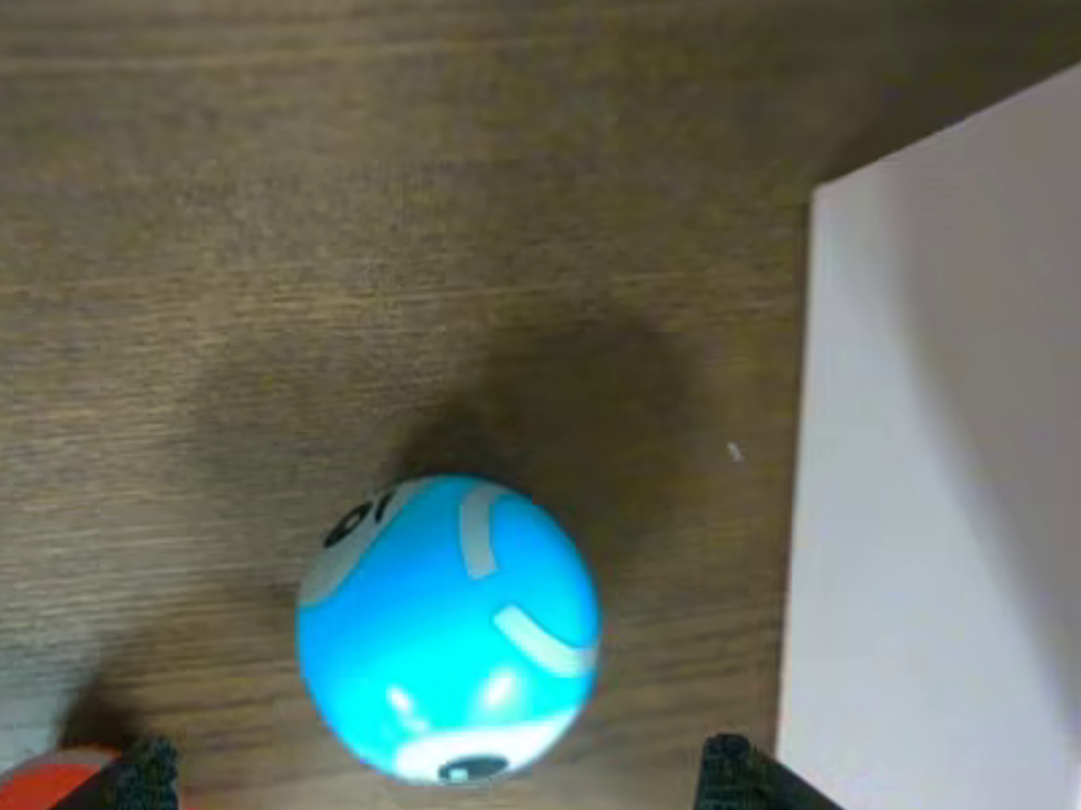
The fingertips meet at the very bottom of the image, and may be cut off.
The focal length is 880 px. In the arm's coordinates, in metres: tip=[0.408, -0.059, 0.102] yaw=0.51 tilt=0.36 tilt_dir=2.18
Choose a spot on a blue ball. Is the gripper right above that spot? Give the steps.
Blue ball: pixel (449, 622)
Going straight down, the gripper lands at: (455, 635)
Error right in the picture ≈ -0.001 m
Error up in the picture ≈ 0.002 m
Picture right, in the arm's axes = (cos(yaw), sin(yaw)) = (cos(0.51), sin(0.51)) = (0.873, 0.488)
Picture up, in the arm's axes = (-sin(yaw), cos(yaw)) = (-0.488, 0.873)
Move = error right · picture right + error up · picture up = -0.001 · (0.873, 0.488) + 0.002 · (-0.488, 0.873) = (-0.002, 0.001) m
Target = tip + move = (0.408, -0.059) + (-0.002, 0.001) = (0.406, -0.058) m
Distance to move = √((-0.002)² + 0.001²) = 0.002 m
Lined up (within 0.02 m)? 0.002 < 0.02, so yes
